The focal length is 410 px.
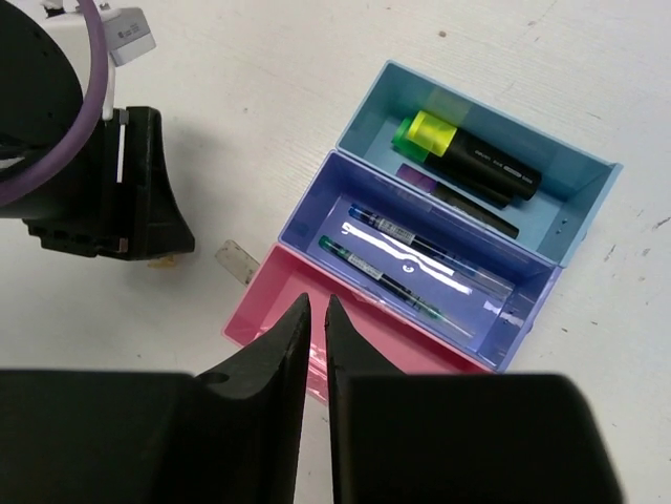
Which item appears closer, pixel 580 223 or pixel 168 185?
pixel 580 223

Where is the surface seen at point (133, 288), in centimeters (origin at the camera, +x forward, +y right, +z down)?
(37.3, -18.4, 2.7)

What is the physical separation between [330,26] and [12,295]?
1.305 ft

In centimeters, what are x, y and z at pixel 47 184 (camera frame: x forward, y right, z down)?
(21.6, -15.3, -3.9)

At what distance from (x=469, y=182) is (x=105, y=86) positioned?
0.248 meters

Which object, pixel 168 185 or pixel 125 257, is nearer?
pixel 125 257

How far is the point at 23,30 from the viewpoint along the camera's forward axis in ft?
0.503

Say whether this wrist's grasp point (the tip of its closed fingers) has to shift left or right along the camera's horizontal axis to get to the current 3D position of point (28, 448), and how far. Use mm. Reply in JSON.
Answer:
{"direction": "left", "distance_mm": 17}

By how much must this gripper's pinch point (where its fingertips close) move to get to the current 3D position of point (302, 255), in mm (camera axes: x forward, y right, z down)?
(126, -16, -18)

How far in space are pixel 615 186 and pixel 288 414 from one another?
1.078 feet

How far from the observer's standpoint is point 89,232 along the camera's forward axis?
0.827 feet

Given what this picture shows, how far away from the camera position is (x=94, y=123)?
0.567ft

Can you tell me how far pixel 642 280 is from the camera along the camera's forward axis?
11.93 inches

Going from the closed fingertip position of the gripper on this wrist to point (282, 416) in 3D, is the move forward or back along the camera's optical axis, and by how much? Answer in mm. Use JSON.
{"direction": "back", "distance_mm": 65}

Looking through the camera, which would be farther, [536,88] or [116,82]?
[116,82]

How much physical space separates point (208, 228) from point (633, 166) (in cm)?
35.3

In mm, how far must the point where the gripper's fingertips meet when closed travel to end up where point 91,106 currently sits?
127

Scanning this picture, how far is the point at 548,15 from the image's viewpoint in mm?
343

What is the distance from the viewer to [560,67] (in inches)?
13.19

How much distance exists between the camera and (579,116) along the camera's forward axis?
0.327 metres

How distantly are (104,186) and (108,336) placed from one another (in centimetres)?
18.1

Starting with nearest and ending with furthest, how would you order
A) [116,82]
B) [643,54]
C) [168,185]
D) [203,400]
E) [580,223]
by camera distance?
[203,400] < [580,223] < [168,185] < [643,54] < [116,82]

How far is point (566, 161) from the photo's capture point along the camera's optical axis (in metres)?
0.273

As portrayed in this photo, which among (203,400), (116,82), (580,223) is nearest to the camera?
(203,400)

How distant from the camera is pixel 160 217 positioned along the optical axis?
0.975ft

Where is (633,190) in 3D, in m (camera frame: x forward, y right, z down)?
(0.313, 0.230, -0.052)

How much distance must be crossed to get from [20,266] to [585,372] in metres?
0.508
